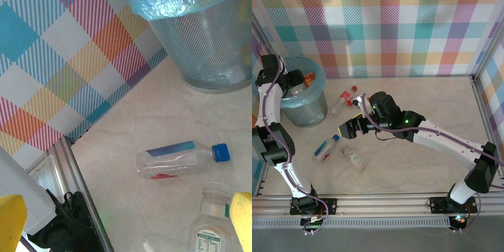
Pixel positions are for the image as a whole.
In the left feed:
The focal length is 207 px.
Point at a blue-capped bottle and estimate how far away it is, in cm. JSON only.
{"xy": [179, 157], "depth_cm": 36.7}
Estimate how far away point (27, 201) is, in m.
0.302
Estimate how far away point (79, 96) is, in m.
0.610
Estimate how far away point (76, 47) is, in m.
0.524
